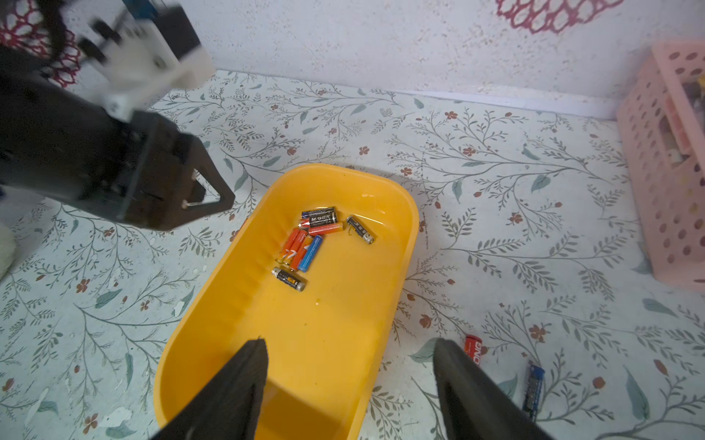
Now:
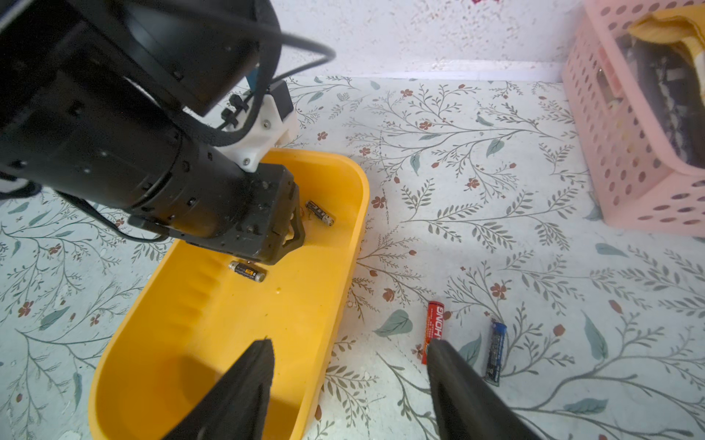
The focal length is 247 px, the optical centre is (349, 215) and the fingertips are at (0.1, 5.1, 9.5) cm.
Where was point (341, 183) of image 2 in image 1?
[387, 204]
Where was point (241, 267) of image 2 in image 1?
[283, 275]
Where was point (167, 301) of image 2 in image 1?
[218, 301]
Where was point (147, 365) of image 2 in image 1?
[199, 355]
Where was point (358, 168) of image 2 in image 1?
[406, 194]
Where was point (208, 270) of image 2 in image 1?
[253, 273]
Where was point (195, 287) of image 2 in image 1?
[241, 288]
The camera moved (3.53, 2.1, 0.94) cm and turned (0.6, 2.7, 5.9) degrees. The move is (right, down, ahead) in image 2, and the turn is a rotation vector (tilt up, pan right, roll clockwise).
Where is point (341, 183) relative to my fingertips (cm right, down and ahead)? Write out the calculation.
In image 1: (387, 204)
Lens distortion: small
Without the rotation = (387, 204) rotated by (-0.6, -2.7, -5.9) degrees = (374, 203)
Disparity in x = 374 - 341 = 33 px
Pixels from centre = 374 - 349 = 25 px
Depth = (focal length × move right - pixels from centre × move ahead) / disparity = (247 × 3.53 - 25 × 0.94) / 33 = (871.91 - 23.5) / 33 = 848.41 / 33 = 25.7 cm
Right of the camera ≈ -0.8 cm
Down from the camera ≈ -3.1 cm
From the fingertips = (right, down, depth) - fingertips = (-0.8, -3.1, 25.7) - (0.1, 5.1, 9.5) = (-0.9, -8.2, 16.2) cm
Between the fingers? no
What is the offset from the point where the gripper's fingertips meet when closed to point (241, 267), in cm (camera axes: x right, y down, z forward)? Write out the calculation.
In image 1: (283, 275)
Lens distortion: small
Without the rotation = (283, 275) rotated by (-0.6, -2.7, -5.9) degrees = (277, 286)
Disparity in x = 277 - 241 = 36 px
Pixels from centre = 277 - 349 = -72 px
Depth = (focal length × move right - pixels from centre × move ahead) / disparity = (247 × 3.53 - (-72) × 0.94) / 36 = (871.91 - (-67.68)) / 36 = 939.59 / 36 = 26.1 cm
Right of the camera ≈ -11.4 cm
Down from the camera ≈ 5.2 cm
From the fingertips = (right, down, depth) - fingertips = (-11.4, 5.2, 26.1) - (0.1, 5.1, 9.5) = (-11.5, 0.1, 16.6) cm
Between the fingers? no
